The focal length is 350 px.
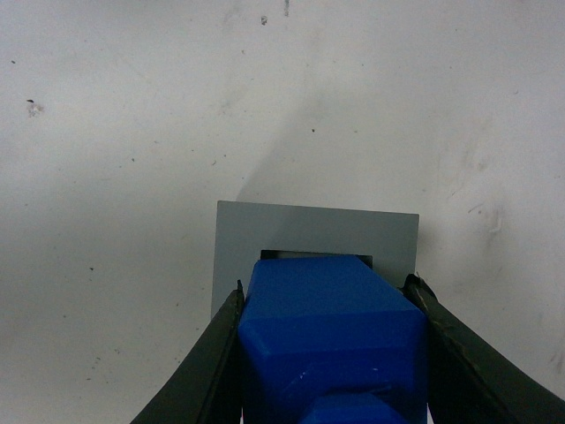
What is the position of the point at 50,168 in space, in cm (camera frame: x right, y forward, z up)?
(-14.2, 21.4, 2.9)

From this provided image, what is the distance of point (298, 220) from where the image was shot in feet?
0.494

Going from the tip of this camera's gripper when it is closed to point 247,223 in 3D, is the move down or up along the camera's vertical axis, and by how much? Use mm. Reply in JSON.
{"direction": "up", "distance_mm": 20}

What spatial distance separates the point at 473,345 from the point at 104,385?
0.730ft

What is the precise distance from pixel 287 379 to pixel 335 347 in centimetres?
1.2

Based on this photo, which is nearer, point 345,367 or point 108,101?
point 345,367

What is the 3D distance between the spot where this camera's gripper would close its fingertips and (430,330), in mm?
33

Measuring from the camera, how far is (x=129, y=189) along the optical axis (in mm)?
216

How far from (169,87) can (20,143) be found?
0.097 m

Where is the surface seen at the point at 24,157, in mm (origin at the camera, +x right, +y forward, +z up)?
(-158, 212, 36)

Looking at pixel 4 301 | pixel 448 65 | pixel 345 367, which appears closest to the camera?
pixel 345 367

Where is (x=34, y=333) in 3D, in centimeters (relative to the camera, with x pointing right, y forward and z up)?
(-15.1, 21.2, -7.1)

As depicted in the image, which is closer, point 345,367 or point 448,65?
point 345,367

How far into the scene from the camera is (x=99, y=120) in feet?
0.706

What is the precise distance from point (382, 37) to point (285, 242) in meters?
0.163

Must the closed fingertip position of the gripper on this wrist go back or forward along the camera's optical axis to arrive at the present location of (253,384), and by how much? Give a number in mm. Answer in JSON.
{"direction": "back", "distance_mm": 26}

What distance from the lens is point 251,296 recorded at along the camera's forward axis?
98 mm

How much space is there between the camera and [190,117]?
0.718 feet

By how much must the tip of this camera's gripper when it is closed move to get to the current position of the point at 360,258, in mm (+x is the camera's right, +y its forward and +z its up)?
(26, 54, 4)

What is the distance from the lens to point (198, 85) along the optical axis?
0.219 meters

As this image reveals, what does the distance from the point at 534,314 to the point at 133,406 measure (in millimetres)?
271

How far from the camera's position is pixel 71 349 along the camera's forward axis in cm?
21.4

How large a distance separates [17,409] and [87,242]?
0.358 ft

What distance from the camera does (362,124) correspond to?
0.743 feet

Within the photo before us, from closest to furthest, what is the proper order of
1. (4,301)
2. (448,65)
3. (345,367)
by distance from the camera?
1. (345,367)
2. (4,301)
3. (448,65)

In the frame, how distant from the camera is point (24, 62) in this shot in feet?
0.695
